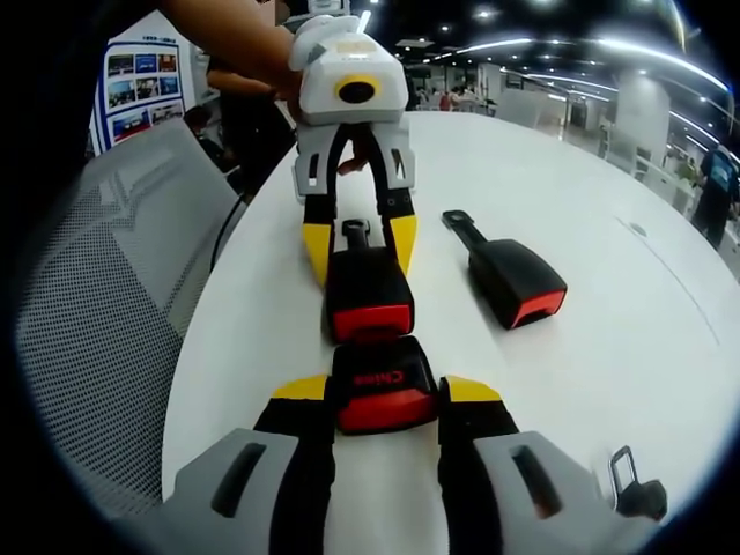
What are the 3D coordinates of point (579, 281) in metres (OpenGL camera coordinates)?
(0.191, -0.007, -0.172)

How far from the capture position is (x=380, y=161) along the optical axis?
175mm

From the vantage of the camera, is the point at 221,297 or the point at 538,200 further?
the point at 538,200

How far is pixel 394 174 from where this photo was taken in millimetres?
175

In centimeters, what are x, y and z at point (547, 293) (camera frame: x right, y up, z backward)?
(11.1, -1.2, -13.2)

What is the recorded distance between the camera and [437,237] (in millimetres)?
237

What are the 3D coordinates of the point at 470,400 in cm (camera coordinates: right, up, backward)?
(3.7, -5.1, -8.4)

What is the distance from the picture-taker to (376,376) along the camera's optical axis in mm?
106

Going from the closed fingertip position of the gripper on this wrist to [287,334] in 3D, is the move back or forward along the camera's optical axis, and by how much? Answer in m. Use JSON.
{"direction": "forward", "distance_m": 0.037}

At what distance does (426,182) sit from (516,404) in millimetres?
324

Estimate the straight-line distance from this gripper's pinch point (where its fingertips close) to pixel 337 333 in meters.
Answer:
0.041

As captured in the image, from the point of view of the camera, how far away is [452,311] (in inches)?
6.57

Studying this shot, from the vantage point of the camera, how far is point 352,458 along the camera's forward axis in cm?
9.9

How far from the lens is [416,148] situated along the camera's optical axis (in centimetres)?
52.4

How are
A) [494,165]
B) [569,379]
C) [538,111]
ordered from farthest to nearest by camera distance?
[538,111], [494,165], [569,379]

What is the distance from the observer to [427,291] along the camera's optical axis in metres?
0.183

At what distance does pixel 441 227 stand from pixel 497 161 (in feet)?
1.093

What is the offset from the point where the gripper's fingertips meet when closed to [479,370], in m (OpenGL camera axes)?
(0.058, 0.004, -0.005)

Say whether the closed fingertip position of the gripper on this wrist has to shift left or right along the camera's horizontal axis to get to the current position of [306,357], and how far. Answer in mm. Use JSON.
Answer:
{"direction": "left", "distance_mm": 50}

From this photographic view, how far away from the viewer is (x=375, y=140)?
6.71 inches

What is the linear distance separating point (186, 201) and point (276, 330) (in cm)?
22.8

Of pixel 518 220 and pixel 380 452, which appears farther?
pixel 518 220

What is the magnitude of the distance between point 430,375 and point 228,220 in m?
0.335

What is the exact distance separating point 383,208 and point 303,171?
0.220ft

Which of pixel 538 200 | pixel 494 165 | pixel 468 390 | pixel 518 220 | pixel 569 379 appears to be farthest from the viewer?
pixel 494 165

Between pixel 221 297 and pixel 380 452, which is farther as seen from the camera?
pixel 221 297

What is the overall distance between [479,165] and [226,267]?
453mm
